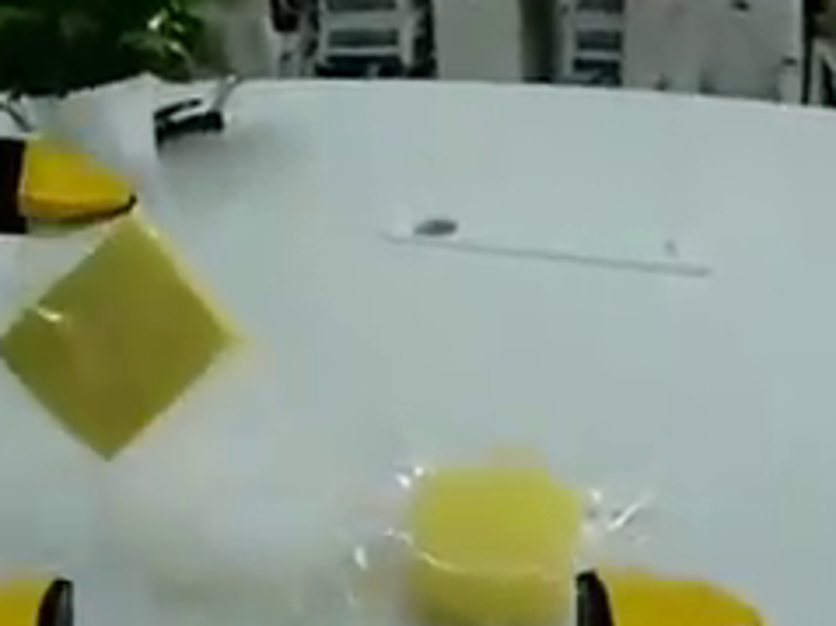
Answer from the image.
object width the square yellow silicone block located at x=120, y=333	7.9 centimeters
